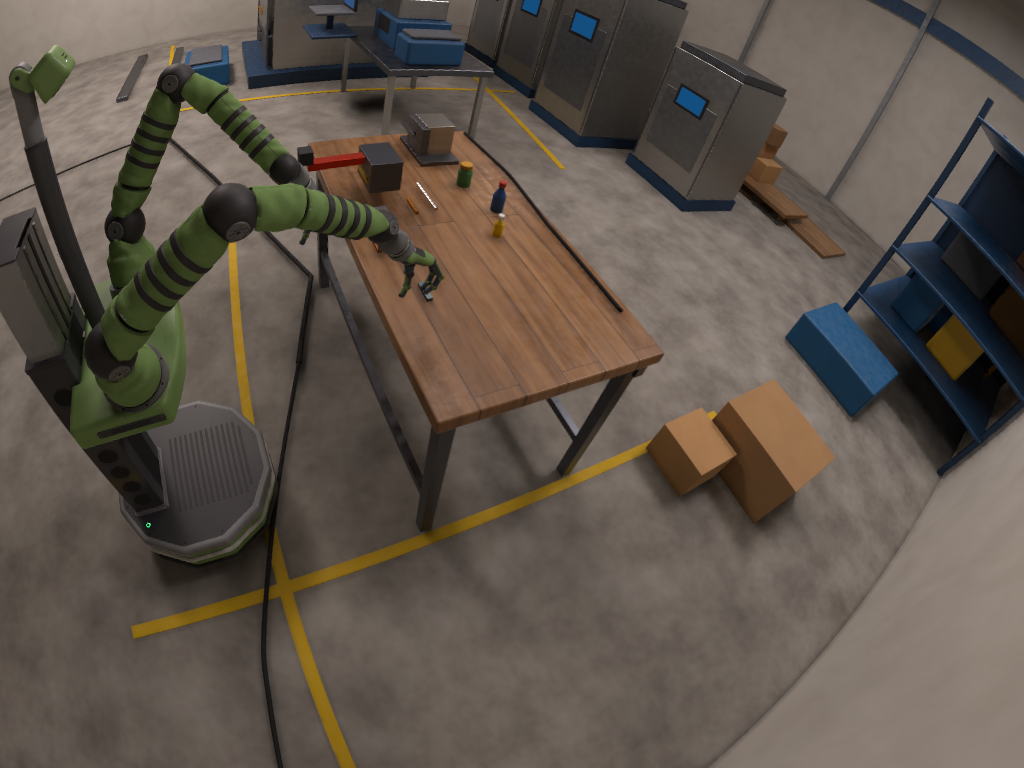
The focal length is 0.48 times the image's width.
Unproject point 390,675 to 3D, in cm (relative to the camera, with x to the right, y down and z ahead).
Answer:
(-42.6, 102.2, 149.9)

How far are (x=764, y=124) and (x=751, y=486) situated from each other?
136.24 inches

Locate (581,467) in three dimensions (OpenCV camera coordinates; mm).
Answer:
(319, 383, 2240)

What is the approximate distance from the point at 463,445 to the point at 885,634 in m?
2.063

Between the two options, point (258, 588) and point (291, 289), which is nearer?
point (258, 588)

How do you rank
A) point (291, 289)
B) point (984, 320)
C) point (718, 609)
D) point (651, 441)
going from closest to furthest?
point (718, 609) < point (651, 441) < point (291, 289) < point (984, 320)

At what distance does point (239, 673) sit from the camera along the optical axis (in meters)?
1.348

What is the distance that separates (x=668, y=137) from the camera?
160.26 inches

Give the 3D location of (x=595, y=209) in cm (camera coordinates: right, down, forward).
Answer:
(67.4, -140.8, 379.9)

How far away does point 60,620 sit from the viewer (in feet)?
3.909

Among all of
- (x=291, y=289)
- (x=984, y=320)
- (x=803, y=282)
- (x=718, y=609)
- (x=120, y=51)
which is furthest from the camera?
(x=120, y=51)

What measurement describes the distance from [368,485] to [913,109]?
7.896m

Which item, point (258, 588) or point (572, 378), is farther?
point (258, 588)

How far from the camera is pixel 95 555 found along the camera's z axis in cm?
140.4

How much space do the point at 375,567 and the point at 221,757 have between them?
95.3 cm

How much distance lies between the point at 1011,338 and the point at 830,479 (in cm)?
260.3

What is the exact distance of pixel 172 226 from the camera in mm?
2628

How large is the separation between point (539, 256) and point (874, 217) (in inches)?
270.11

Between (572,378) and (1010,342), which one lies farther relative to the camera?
(1010,342)

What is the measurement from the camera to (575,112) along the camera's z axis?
14.607 ft

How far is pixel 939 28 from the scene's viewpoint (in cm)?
359.3

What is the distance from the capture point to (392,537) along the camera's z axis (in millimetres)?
1832

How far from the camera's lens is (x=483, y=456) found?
7.087 feet
